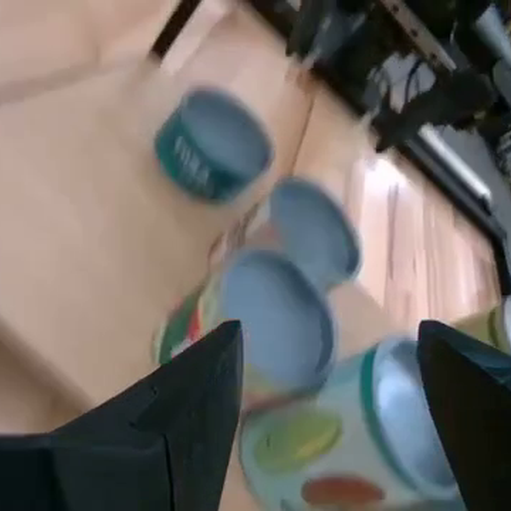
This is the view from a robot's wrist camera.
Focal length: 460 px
lateral gap to the cans @ <274, 315> - Left: 1.8 cm
the cans @ <274, 315> z distance from camera - 17.9 cm
